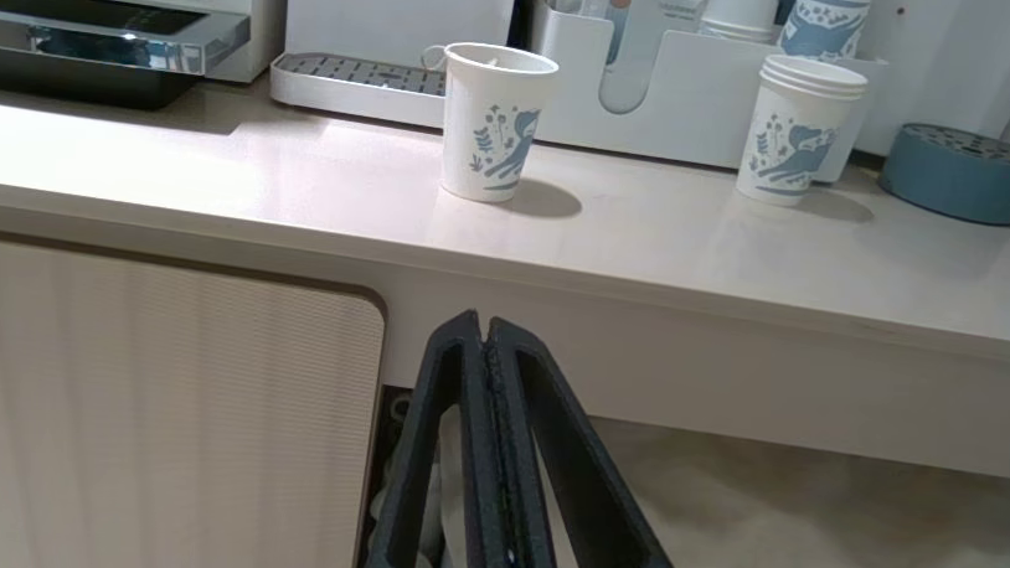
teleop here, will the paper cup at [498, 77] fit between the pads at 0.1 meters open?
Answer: yep
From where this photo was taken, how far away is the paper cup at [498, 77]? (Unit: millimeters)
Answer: It's 494 millimeters away.
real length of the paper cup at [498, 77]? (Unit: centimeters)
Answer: Roughly 10.5 centimeters.
